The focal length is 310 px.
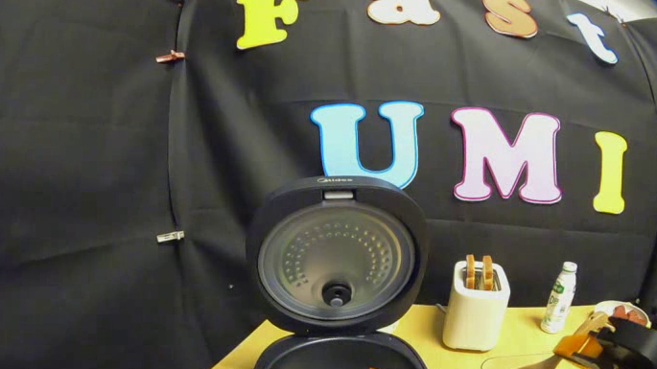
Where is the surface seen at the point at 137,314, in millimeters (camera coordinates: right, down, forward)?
(-581, 430, 718)

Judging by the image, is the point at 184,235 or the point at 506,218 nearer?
the point at 506,218

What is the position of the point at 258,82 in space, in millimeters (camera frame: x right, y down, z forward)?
(-215, -381, 929)

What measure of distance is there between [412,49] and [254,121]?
56.4cm

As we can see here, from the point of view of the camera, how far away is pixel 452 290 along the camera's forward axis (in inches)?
23.72

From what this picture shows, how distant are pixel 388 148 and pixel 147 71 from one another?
84.9cm

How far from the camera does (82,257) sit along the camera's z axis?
59.0 centimetres

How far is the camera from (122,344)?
2.058 feet

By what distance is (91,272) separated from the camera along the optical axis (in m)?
0.605

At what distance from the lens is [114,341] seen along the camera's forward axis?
23.83 inches

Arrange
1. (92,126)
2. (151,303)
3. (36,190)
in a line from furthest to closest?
(151,303)
(92,126)
(36,190)

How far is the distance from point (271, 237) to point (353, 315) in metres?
0.185

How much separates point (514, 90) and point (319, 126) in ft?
2.067

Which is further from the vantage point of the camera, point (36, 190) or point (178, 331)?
point (178, 331)

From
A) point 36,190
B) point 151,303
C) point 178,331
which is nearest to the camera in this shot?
point 36,190

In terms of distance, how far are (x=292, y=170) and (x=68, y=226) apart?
26.43 inches

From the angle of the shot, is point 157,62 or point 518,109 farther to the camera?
point 157,62

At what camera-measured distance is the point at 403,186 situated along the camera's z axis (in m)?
0.874

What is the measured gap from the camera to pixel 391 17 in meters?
0.858

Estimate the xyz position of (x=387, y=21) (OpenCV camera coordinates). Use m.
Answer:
(0.203, -0.614, 0.861)

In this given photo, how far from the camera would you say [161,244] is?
2.869ft

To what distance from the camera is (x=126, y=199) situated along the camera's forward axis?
76.3 cm

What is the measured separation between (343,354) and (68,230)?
0.727 meters
